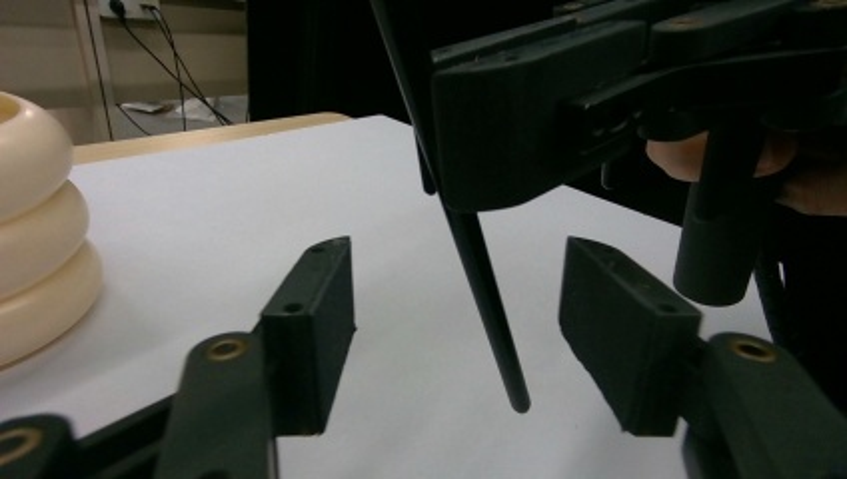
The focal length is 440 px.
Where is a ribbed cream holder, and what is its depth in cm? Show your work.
Position in the image: (50, 270)
Opposite edges: (50, 116), (50, 342)
Size in the image = 342 - 116 = 226 px
Actual size: about 9.9 cm
Depth = focal length * actual size / size in the image = 440 * 9.9 / 226 = 19.3 cm
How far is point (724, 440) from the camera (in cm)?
7.7
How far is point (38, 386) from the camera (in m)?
0.18
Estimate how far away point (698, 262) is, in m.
0.14
